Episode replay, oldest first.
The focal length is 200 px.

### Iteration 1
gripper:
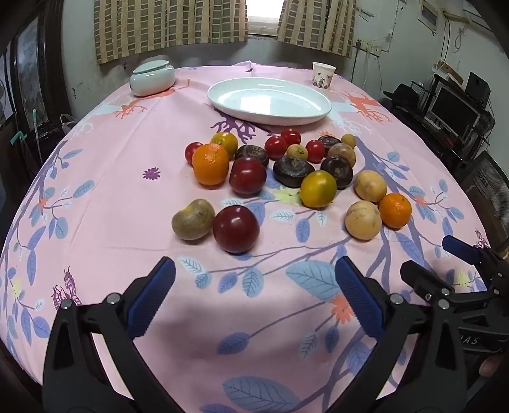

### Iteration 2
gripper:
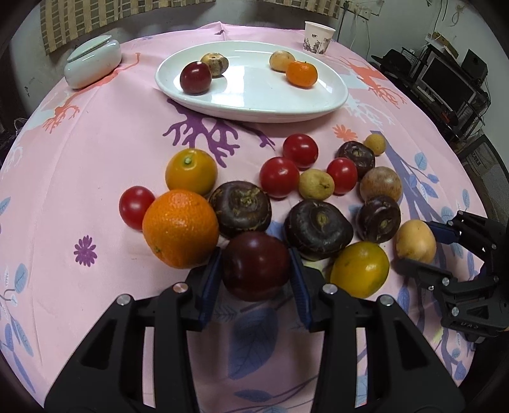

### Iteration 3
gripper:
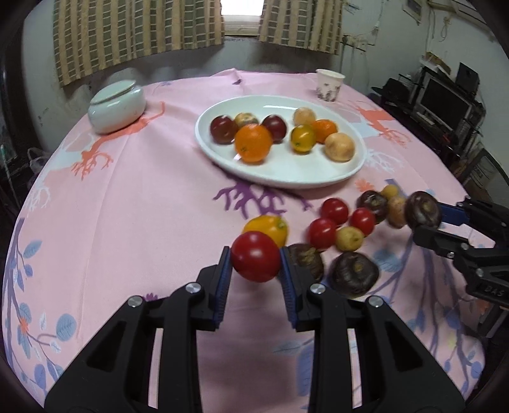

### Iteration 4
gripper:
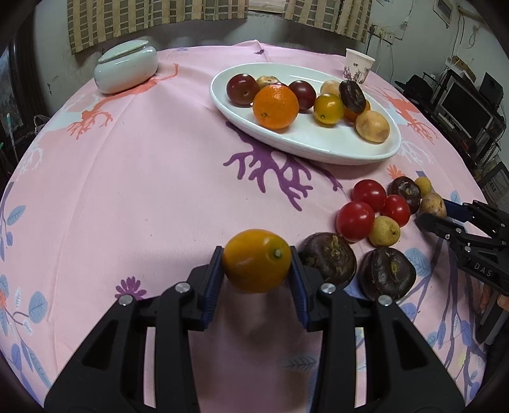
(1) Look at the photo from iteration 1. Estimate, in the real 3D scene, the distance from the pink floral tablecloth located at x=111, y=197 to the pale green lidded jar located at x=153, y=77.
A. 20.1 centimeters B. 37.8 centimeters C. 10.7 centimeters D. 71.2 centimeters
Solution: B
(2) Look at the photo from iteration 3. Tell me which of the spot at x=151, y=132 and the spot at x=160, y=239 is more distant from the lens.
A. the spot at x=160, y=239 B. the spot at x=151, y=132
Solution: B

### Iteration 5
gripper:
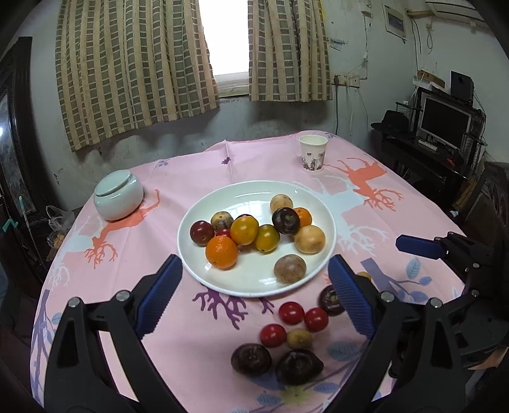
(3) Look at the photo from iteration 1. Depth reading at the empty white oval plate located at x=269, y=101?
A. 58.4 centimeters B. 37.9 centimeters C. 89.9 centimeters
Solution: B

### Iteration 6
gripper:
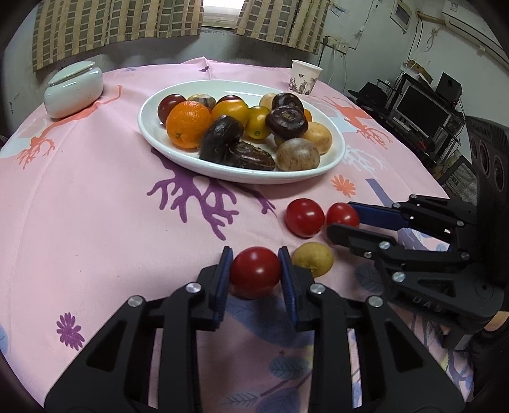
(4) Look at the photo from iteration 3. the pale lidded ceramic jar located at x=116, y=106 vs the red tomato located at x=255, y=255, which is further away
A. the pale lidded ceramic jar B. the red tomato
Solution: A
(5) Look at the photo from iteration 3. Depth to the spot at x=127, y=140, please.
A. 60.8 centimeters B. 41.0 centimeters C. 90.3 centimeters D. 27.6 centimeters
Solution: D
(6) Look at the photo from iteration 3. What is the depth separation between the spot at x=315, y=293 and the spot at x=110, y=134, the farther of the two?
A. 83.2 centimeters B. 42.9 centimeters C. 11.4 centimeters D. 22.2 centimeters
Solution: D
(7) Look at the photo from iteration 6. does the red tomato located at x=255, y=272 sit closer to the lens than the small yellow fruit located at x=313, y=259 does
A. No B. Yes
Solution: B
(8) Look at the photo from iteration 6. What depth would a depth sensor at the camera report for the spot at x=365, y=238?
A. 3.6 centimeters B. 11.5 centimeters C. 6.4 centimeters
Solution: B
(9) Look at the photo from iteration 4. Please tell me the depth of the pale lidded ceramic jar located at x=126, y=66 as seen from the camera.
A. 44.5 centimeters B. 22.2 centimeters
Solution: B
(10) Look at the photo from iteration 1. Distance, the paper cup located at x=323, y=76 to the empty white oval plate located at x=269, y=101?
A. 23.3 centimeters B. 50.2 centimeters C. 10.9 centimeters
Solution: A
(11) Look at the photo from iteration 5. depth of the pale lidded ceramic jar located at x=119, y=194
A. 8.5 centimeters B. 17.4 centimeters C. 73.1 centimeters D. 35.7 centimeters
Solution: D
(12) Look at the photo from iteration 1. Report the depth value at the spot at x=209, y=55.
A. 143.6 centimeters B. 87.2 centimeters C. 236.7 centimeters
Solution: B
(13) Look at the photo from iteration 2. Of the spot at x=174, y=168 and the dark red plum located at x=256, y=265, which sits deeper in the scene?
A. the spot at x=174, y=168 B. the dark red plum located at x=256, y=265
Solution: A
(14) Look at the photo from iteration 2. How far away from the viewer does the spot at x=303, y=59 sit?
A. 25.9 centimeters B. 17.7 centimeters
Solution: A
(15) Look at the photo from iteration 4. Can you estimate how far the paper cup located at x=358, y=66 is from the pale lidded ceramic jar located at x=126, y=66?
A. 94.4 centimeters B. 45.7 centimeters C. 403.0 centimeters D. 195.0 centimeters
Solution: B
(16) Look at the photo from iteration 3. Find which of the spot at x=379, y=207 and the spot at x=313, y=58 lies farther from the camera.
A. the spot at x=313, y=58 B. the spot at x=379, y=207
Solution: A
